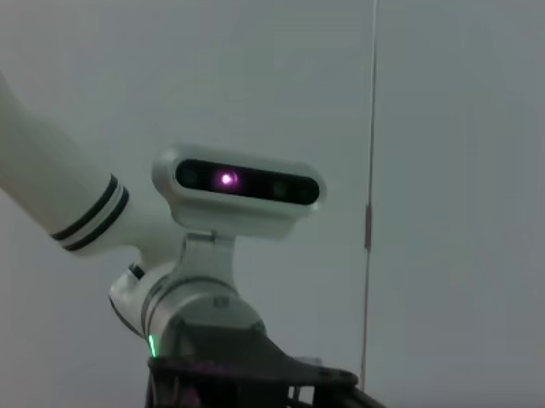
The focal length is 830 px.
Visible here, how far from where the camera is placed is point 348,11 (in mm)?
734

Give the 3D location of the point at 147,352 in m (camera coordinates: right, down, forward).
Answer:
(-0.120, 0.143, 0.798)

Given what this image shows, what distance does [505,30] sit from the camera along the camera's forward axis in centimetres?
73.8

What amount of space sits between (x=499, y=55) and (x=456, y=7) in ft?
0.19

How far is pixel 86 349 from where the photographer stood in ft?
2.62

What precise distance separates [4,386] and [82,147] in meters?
0.24

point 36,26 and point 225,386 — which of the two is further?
point 36,26

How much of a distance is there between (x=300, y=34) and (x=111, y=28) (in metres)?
0.17

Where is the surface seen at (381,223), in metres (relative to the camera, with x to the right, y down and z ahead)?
(0.102, 0.019, 0.776)

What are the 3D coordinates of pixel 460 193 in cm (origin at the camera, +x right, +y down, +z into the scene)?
(17.5, -1.0, 76.9)

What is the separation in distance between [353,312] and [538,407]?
0.21 m

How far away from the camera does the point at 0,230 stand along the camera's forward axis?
78.1 cm

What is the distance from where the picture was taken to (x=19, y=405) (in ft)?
2.64

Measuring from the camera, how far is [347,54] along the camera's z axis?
2.435 ft

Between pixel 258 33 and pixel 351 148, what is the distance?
13.4cm

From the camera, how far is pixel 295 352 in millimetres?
802

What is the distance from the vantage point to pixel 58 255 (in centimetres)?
77.8

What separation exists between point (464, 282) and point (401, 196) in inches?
4.15

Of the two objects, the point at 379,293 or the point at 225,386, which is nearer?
the point at 225,386

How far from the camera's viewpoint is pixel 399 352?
2.648 ft
